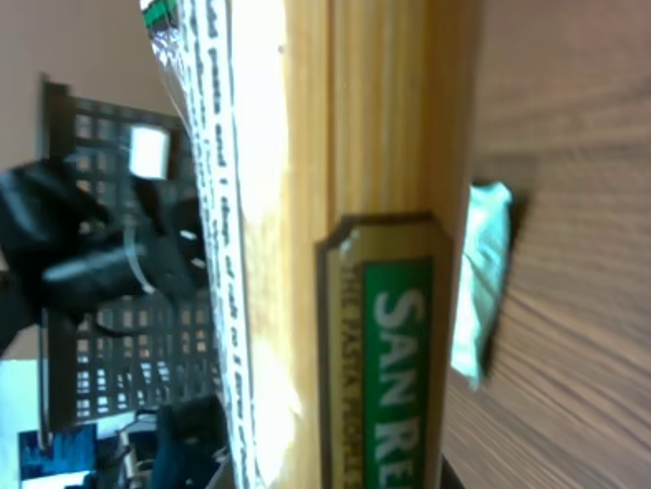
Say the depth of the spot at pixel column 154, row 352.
59.4 cm
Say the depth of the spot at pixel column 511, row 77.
33.4 cm
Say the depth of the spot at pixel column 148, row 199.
42.3 cm
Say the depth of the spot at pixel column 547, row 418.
29.9 cm
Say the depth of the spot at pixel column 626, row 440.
25.4 cm
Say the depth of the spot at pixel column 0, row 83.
84.3 cm
